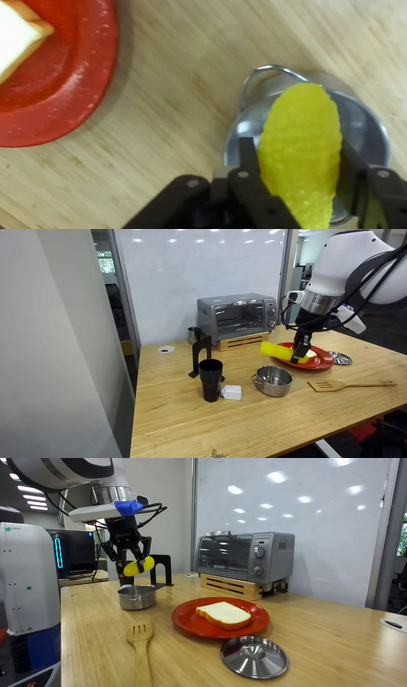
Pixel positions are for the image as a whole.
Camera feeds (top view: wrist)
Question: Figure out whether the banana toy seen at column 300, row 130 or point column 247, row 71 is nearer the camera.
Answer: the banana toy seen at column 300, row 130

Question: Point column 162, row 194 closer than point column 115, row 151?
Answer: yes

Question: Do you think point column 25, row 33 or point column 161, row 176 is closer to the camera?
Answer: point column 25, row 33

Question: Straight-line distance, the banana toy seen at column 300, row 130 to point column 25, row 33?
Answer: 23.6 centimetres

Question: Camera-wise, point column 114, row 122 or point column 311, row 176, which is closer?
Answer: point column 311, row 176

